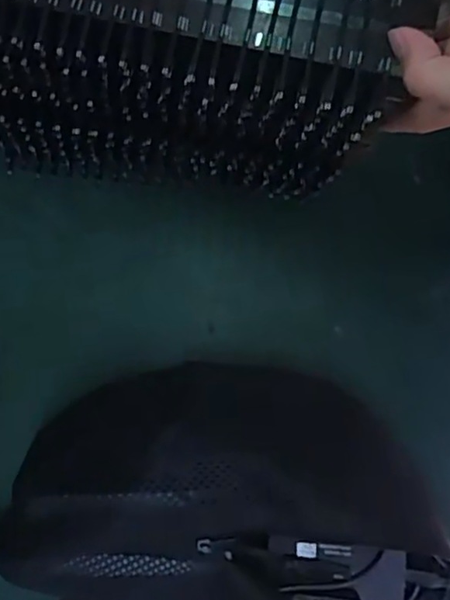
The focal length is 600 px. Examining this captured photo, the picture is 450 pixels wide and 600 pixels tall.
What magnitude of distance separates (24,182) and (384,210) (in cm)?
28.0

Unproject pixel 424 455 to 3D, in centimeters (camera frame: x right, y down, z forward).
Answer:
(12.1, 9.3, 40.1)

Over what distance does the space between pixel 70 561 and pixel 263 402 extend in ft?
0.488

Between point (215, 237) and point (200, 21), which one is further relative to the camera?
point (215, 237)

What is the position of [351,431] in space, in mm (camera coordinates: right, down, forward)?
(75, 78, 390)

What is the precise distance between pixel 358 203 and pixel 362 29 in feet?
0.590

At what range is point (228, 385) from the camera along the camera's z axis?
0.416 meters

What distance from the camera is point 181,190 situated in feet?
1.514

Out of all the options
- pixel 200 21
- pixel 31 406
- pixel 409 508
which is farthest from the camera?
pixel 31 406

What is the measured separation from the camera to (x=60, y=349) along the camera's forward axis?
0.433 m

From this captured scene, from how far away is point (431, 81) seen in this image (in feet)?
0.853

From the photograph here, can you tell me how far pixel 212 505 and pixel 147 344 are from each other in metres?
0.130

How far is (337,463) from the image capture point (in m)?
0.368

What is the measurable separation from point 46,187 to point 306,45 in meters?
0.238

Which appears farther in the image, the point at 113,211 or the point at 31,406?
the point at 113,211

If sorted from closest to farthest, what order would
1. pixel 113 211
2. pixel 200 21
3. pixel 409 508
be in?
pixel 200 21 < pixel 409 508 < pixel 113 211

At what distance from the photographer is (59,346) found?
0.433 meters

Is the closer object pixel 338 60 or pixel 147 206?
pixel 338 60

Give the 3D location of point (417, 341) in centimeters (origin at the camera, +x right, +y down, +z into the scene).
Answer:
(13.4, 2.7, 44.6)

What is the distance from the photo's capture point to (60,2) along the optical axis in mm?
303

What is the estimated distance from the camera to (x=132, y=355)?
0.439 metres

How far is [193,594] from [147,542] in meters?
0.050

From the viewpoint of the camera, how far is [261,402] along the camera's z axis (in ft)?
1.323
